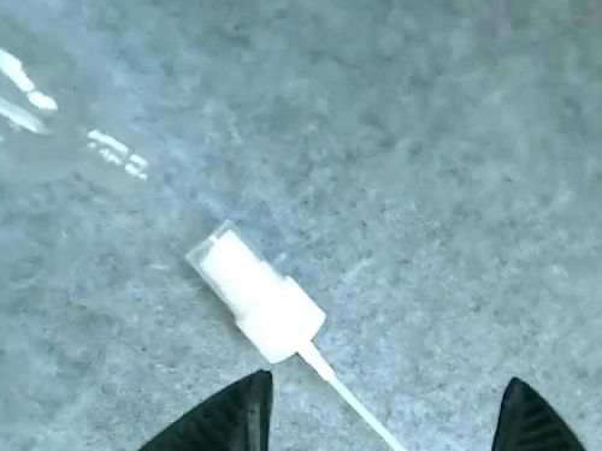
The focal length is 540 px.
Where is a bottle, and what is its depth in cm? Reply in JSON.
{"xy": [3, 100], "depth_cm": 15.2}
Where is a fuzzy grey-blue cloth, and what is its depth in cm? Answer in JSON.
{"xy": [458, 167], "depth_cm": 16.9}
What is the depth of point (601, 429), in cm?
20.1
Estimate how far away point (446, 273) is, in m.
0.178
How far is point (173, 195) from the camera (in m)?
0.163
